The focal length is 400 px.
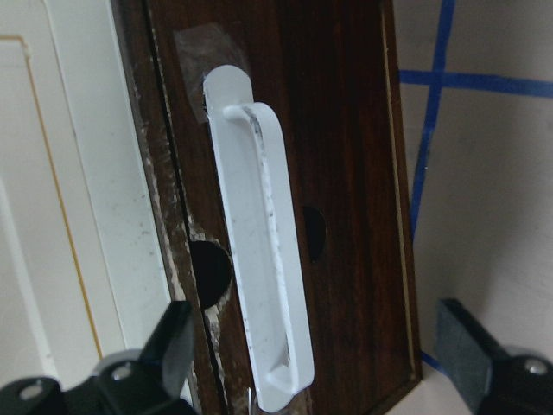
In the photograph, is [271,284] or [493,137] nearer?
[271,284]

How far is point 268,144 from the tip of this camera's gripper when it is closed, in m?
0.079

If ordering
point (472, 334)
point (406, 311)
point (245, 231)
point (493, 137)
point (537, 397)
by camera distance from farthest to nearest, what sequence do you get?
point (406, 311)
point (493, 137)
point (245, 231)
point (472, 334)
point (537, 397)

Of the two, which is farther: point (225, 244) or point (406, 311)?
point (406, 311)

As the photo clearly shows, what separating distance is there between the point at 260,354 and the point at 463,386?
138 millimetres

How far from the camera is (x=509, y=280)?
283 millimetres

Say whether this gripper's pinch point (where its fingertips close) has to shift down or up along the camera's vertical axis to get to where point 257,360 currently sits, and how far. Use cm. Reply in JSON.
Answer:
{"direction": "down", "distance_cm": 5.1}

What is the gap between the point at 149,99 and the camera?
0.634 ft

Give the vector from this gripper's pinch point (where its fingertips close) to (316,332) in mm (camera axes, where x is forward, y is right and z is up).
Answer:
(116, 11, -47)

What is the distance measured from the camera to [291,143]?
0.820ft

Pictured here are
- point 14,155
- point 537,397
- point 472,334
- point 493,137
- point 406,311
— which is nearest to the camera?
point 537,397

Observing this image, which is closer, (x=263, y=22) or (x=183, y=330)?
(x=183, y=330)

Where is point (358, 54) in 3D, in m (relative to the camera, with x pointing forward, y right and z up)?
(0.281, 0.052, 0.106)

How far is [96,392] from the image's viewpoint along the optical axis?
0.311 feet

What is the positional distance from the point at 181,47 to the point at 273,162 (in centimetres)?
7.2

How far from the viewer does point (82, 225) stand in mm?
186

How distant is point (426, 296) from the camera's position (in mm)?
340

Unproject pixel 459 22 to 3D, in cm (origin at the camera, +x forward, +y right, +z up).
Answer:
(26.6, 11.6, 12.0)

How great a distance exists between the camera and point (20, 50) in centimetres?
16.6

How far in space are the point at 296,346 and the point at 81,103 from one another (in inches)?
6.25

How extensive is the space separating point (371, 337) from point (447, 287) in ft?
0.239

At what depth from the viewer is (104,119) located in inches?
7.39

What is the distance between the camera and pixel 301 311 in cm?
21.6

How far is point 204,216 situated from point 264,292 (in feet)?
0.186

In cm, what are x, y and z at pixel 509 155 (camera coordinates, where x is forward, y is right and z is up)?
(26.3, 14.7, 3.3)

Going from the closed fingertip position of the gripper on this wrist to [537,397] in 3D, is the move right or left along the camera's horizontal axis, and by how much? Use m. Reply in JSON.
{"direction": "right", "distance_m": 0.042}
